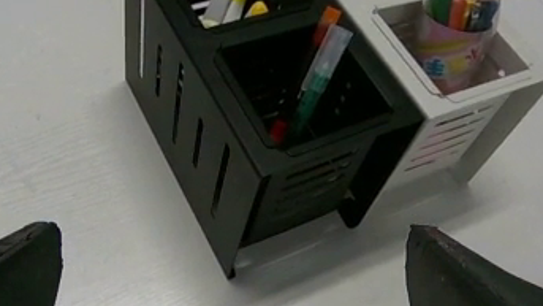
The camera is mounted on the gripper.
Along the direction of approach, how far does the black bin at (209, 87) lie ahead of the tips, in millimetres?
Approx. 172 mm.

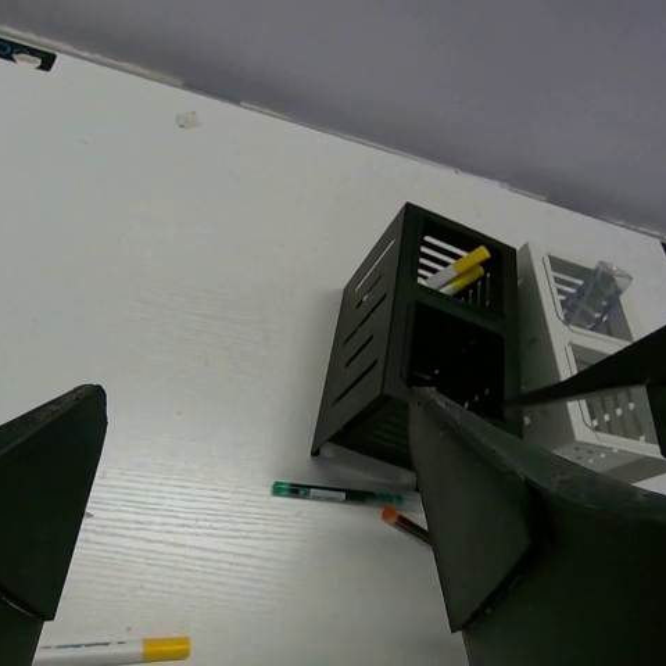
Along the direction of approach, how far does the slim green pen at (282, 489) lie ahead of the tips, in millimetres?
Approx. 98 mm.

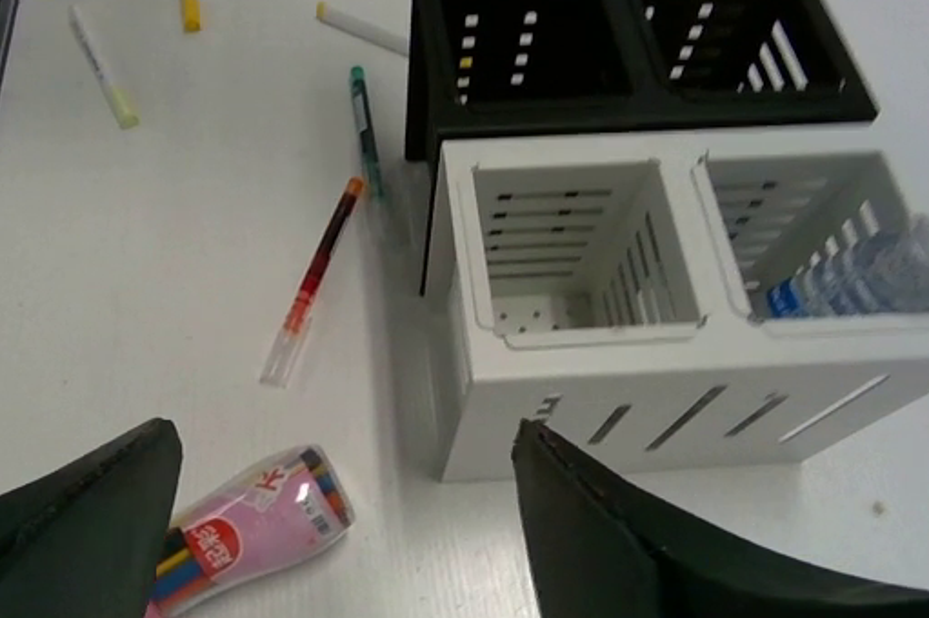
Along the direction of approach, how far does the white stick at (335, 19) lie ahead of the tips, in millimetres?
Approx. 428 mm.

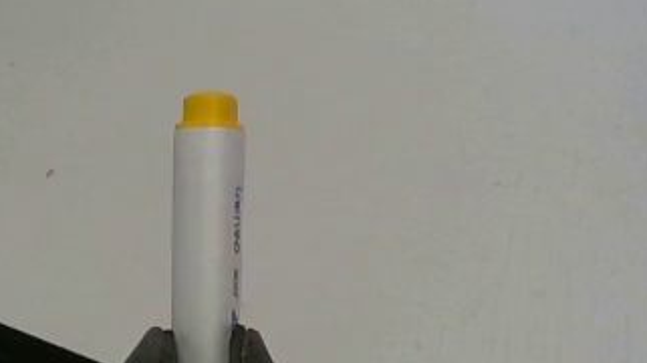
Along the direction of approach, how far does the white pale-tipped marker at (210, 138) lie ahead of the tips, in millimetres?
Approx. 26 mm.

